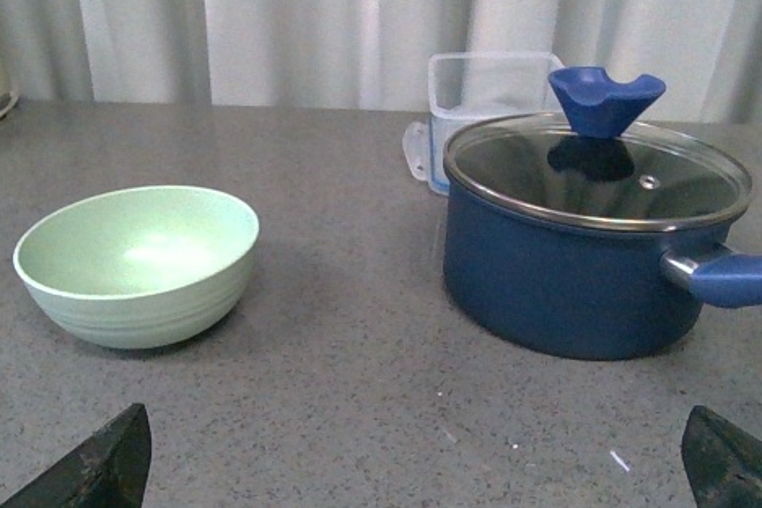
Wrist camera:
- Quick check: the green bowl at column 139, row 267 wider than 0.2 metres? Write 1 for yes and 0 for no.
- 0
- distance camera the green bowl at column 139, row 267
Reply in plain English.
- The green bowl at column 139, row 267 is at a depth of 42.9 centimetres.
